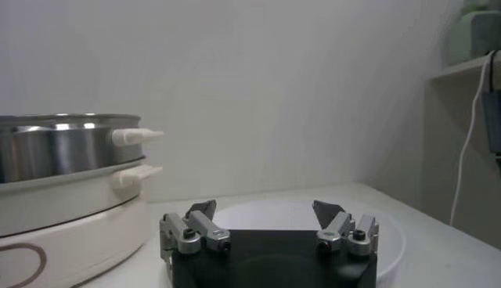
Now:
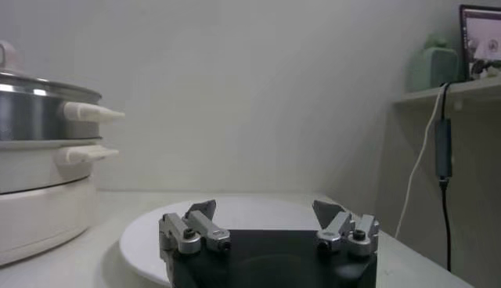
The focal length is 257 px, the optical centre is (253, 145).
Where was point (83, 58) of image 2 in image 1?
[118, 82]
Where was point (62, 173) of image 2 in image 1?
[118, 195]
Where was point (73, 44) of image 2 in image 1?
[107, 71]
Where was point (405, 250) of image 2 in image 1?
[465, 239]
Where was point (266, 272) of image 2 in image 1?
on the gripper
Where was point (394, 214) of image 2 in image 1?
[445, 197]
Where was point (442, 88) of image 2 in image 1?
[488, 56]
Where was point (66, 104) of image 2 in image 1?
[113, 132]
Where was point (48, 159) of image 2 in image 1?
[104, 184]
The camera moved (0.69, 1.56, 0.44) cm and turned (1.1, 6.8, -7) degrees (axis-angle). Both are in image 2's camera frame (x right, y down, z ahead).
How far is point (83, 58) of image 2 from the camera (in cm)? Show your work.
In image 1: (118, 82)
Lens distortion: small
With the camera's turn undone = (118, 82) rotated by (-1.1, -6.8, 7) degrees = (87, 64)
Disparity in y = 64 − 58 = 6 px, too small to triangulate
Estimated depth ≈ 64.3 cm
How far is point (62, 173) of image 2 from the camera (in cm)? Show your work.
In image 1: (118, 195)
Lens distortion: small
With the camera's turn undone = (118, 195) rotated by (-1.1, -6.8, 7) degrees = (70, 184)
Disparity in y = 184 − 173 = 11 px
Pixels from centre = 184 − 145 = 39 px
Depth = (focal length × move down − pixels from centre × move ahead) / disparity = (257 × 1.56 − 39 × 0.44) / 11 = (400.92 − 17.16) / 11 = 383.76 / 11 = 34.9 cm
